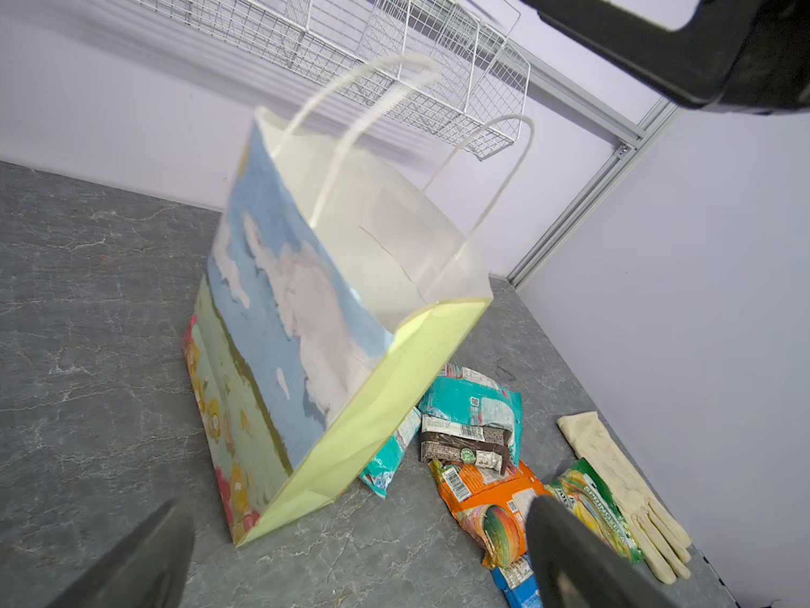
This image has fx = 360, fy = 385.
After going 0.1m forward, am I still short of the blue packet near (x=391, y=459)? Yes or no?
yes
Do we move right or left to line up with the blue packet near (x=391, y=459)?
right
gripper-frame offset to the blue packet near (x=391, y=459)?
right: 0.047m; down: 0.230m; forward: 0.234m
